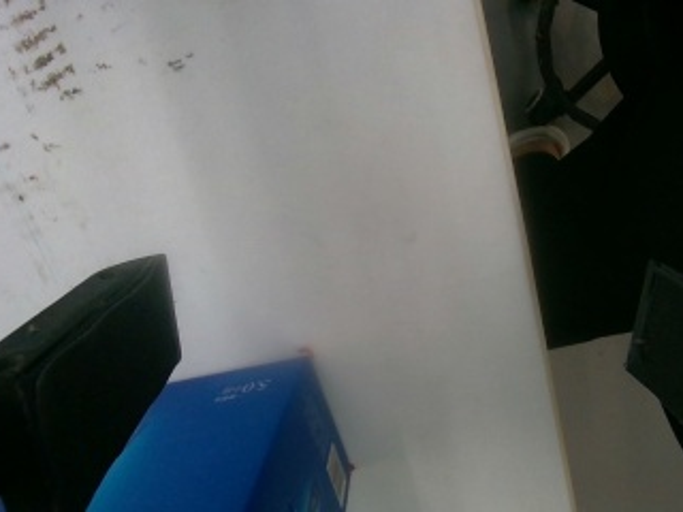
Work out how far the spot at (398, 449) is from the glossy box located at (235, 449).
134 millimetres
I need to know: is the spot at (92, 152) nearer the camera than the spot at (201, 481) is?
No
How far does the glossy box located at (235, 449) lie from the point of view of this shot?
229 millimetres
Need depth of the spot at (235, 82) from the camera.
260 millimetres
